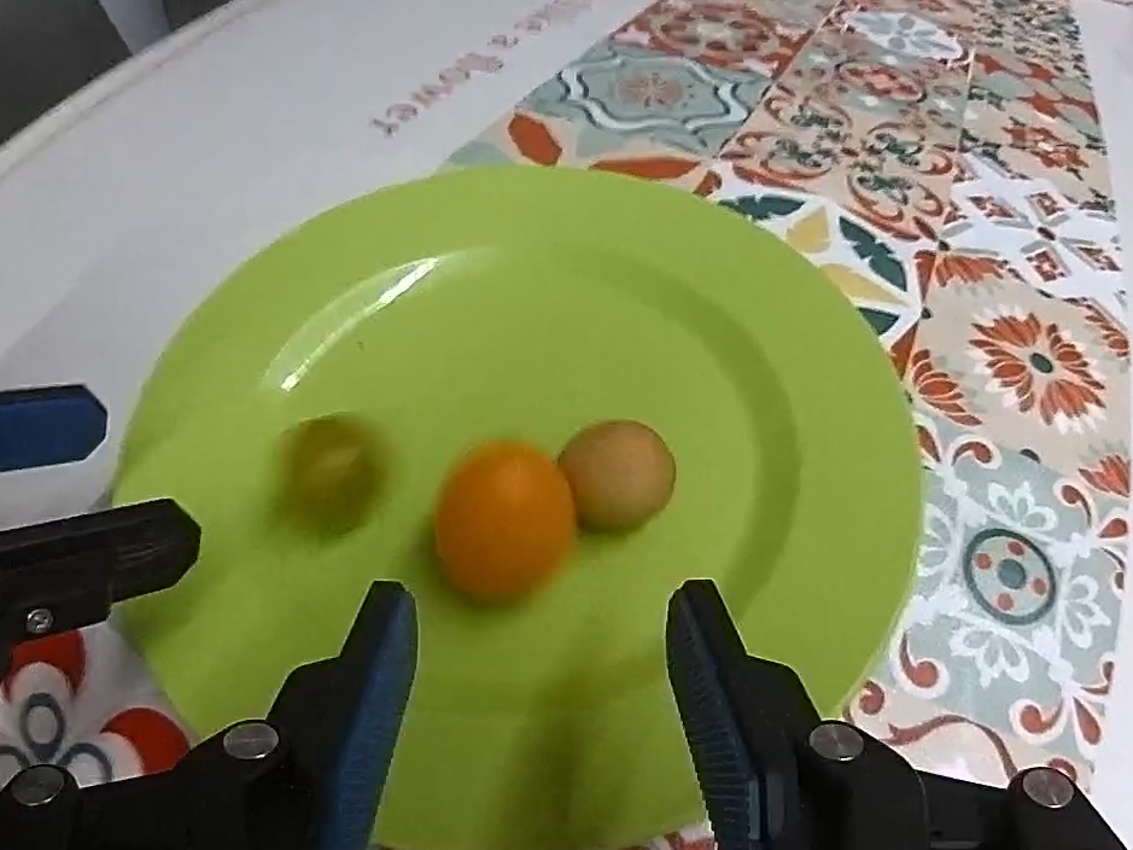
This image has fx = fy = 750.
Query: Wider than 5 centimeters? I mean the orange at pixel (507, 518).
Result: nope
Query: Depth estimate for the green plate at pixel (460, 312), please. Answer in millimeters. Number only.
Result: 236
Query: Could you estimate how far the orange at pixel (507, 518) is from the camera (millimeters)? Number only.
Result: 161
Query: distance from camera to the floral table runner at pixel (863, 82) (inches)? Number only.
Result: 13.8
